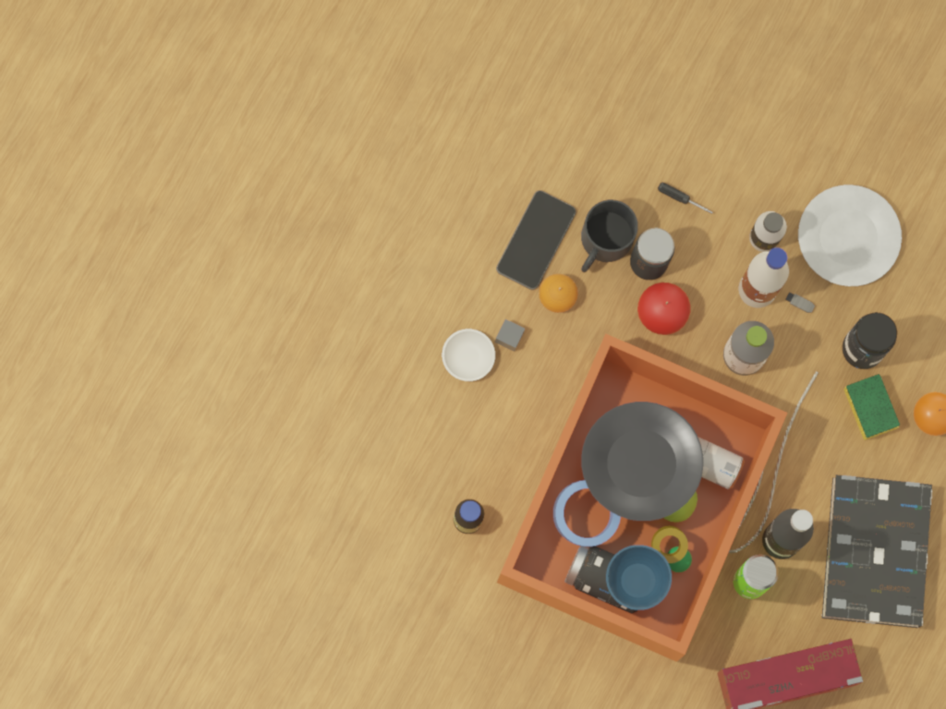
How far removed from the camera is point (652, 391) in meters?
5.051

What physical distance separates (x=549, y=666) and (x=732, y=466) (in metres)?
0.412

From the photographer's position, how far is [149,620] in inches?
195.18

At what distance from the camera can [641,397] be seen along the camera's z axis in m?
5.049

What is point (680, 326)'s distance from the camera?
16.480ft

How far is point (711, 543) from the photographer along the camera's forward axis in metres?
5.012

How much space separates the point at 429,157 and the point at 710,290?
48.7cm

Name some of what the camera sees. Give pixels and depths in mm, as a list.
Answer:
- book (877, 551): 4989 mm

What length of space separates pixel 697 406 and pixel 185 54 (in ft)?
3.196

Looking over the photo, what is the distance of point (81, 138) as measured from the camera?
5.092 metres

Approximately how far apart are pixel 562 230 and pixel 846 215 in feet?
1.471

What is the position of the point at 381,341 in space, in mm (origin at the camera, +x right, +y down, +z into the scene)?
(-142, -21, 5052)

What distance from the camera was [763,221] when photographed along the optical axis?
16.435ft

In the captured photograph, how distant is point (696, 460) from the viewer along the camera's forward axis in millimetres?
4929

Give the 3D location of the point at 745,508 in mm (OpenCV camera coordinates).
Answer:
(410, 231, 4905)
